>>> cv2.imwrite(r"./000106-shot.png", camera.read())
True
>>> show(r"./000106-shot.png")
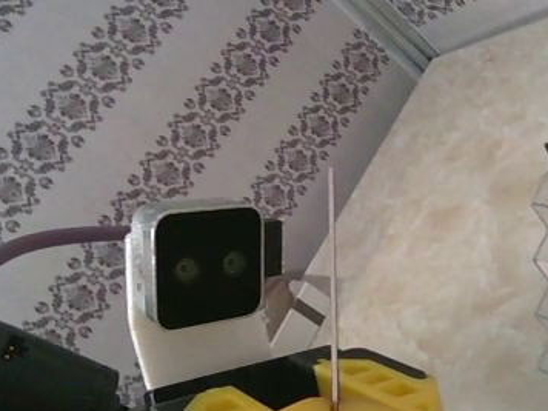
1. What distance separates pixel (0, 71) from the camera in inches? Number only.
27.5
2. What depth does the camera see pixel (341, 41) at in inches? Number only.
34.0
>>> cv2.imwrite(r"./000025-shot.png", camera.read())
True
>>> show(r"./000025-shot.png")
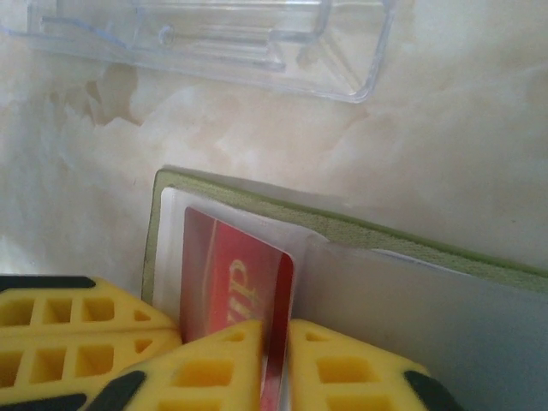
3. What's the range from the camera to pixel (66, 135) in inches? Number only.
6.8
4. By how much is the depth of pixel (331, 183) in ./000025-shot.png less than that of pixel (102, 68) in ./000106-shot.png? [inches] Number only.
25.5
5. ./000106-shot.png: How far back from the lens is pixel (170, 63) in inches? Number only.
30.4
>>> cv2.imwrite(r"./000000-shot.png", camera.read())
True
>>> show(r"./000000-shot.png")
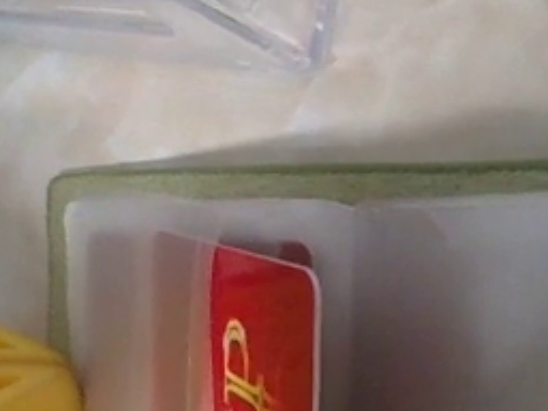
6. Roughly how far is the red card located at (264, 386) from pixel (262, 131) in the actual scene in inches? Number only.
2.0
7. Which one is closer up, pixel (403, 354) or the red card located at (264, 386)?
red card located at (264, 386)
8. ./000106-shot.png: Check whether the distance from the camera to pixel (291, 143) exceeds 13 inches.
Yes
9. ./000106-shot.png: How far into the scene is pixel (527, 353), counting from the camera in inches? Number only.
15.7
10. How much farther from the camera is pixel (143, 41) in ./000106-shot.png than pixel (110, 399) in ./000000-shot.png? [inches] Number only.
23.8
